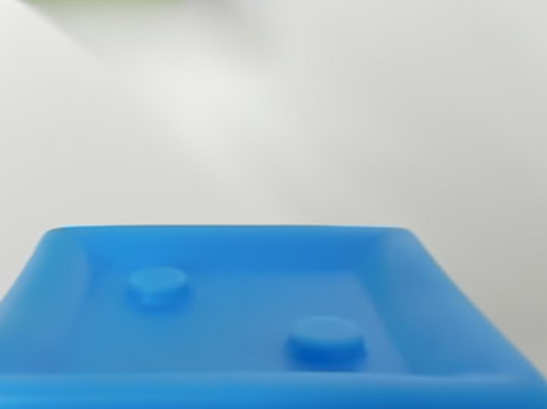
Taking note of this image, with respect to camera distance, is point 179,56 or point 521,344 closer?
point 179,56

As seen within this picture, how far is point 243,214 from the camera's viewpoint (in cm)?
25.0

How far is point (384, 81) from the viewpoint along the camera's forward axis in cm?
24.3

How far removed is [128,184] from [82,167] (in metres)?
0.015

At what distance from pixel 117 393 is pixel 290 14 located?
188 millimetres

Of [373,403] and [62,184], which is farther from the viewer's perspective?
[62,184]

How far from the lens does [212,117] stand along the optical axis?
0.243 m

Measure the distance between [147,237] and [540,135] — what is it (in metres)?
0.179

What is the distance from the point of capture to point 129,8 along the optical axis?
23.5 centimetres

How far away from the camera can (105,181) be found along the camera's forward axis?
24.6 centimetres

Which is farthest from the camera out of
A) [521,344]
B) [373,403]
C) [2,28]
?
[521,344]

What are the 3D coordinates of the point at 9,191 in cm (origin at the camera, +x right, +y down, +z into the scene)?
(-8.5, -0.4, 24.6)

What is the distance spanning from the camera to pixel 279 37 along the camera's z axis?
239 millimetres

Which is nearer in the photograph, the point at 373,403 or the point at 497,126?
the point at 373,403

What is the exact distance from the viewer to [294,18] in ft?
0.780

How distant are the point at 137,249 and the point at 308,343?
3.6 cm

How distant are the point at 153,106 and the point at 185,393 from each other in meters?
0.185

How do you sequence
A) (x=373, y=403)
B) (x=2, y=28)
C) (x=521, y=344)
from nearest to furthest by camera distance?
(x=373, y=403)
(x=2, y=28)
(x=521, y=344)

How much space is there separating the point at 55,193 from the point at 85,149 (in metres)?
0.018

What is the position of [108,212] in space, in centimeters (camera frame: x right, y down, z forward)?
(-5.4, 0.3, 24.8)

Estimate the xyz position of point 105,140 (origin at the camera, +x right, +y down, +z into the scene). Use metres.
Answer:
(-0.053, -0.020, 0.243)

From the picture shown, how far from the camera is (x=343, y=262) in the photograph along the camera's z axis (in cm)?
10.5

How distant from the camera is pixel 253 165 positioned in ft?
0.810
